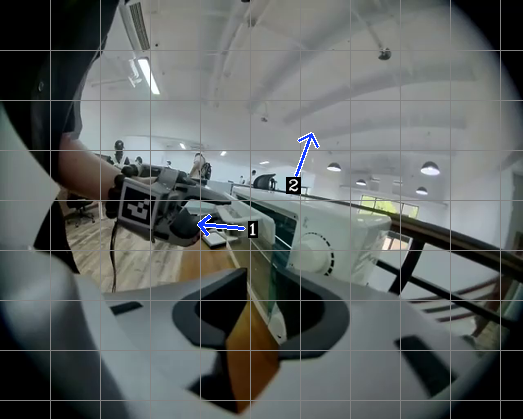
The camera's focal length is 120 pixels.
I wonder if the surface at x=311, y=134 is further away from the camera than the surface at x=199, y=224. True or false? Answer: true
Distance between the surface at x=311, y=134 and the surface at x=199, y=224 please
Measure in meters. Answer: 4.96 meters
